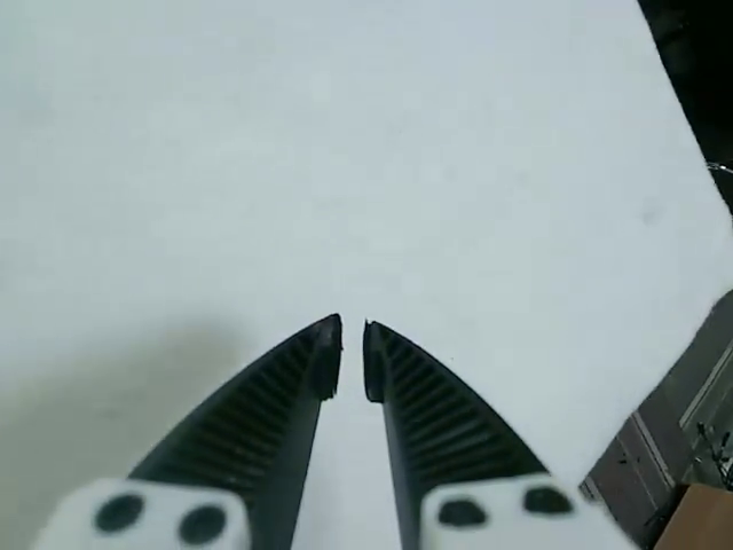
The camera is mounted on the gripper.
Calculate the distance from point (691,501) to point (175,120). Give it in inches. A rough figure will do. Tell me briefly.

The estimated distance from point (175,120) to point (691,501) is 70 in.

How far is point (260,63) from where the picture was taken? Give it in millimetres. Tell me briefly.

Point (260,63) has a depth from the camera of 178 mm.

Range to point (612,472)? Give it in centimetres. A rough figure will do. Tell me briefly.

Measured from the camera, point (612,472) is 134 cm away.

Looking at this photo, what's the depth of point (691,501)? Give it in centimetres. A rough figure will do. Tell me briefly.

The distance from the camera to point (691,501) is 146 cm.

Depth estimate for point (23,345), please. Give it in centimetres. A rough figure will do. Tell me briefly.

Point (23,345) lies at roughly 14 cm from the camera.

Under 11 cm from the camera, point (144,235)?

no

